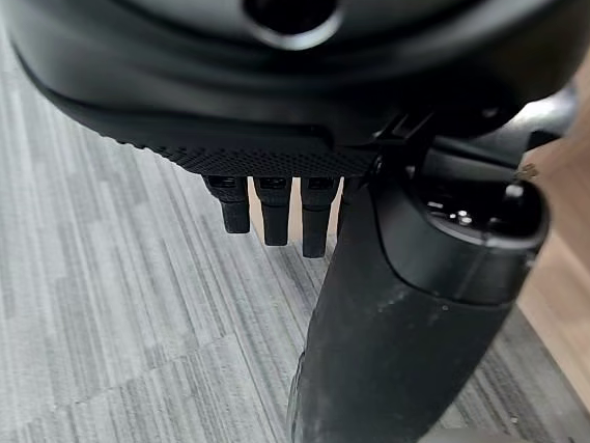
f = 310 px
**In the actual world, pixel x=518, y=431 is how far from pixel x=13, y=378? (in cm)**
93.6 centimeters

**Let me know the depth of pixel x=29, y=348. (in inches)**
24.5 inches

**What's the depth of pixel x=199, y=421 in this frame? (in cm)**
55.6 centimeters

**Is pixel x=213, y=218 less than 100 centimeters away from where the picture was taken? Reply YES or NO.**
YES

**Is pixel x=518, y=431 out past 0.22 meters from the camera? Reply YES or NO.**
YES

